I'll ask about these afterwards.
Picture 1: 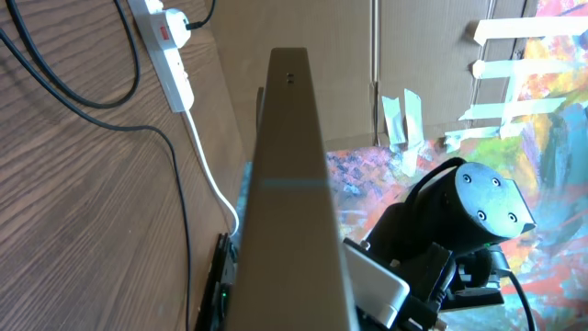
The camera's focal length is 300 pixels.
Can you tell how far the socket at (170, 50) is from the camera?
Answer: around 45.7 cm
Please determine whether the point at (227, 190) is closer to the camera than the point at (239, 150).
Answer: yes
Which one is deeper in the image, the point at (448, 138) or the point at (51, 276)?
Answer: the point at (448, 138)
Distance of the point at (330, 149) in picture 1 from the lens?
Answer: around 103.3 cm
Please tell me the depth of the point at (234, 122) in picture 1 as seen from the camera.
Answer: around 91.8 cm
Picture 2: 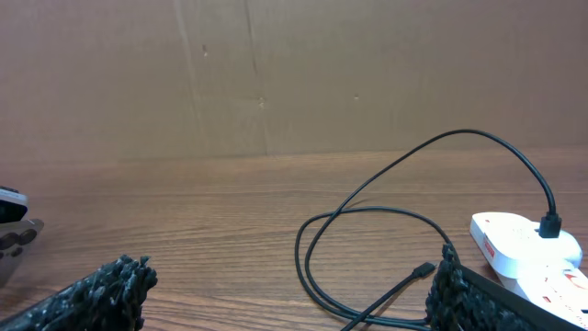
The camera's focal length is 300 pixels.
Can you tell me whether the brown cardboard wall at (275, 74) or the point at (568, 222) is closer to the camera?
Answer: the point at (568, 222)
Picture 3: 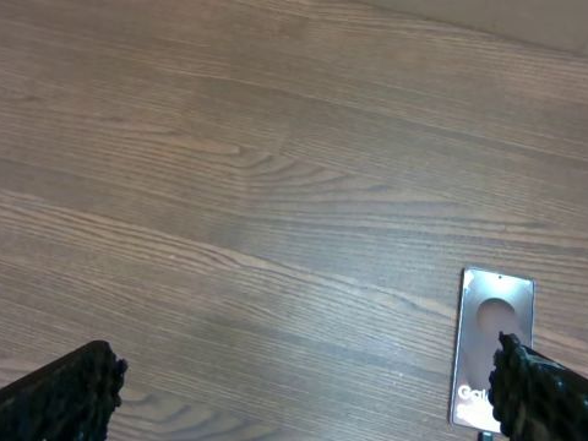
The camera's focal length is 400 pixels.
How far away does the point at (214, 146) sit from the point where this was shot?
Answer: around 48.3 cm
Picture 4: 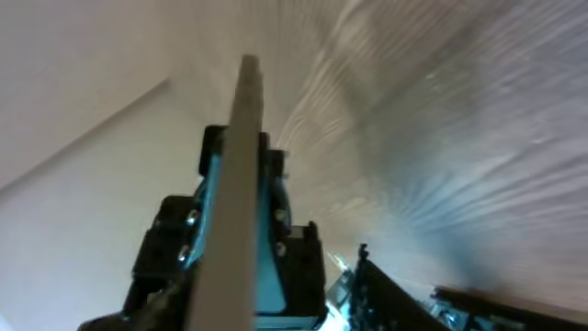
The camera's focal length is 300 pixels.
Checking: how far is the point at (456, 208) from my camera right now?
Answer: around 30.7 cm
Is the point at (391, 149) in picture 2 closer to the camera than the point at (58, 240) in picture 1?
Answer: no
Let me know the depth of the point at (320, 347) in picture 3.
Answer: around 41.7 cm
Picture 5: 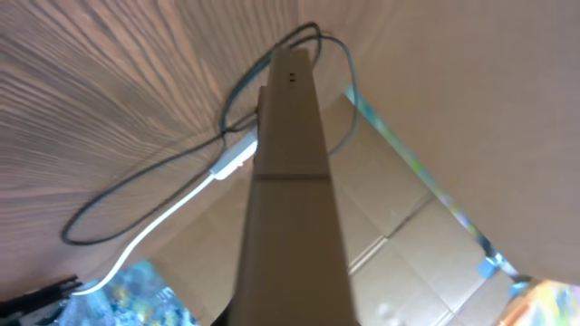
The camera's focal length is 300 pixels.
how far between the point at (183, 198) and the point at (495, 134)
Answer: around 63.5 cm
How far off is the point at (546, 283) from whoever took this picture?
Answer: around 85.9 cm
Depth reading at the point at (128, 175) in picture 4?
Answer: around 83.6 cm
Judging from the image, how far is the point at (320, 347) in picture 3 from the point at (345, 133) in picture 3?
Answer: around 25.4 cm
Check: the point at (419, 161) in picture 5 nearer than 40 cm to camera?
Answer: no
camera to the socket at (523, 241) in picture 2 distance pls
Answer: around 27.2 cm
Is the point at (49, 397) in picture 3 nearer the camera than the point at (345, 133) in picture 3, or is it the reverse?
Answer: the point at (49, 397) in picture 3
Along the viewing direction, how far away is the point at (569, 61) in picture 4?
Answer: around 15.4 cm
